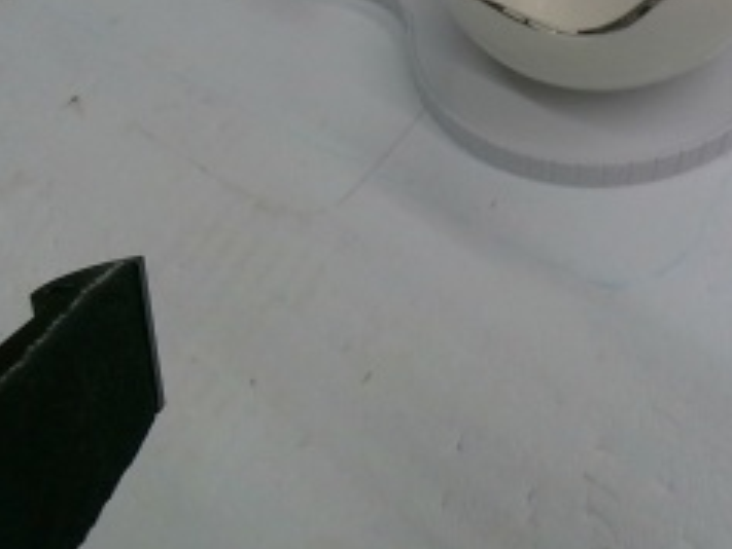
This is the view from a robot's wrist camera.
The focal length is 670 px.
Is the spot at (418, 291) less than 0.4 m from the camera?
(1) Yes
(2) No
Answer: 1
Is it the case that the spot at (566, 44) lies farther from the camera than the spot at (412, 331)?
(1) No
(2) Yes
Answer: 1
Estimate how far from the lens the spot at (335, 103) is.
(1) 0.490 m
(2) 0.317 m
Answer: 2
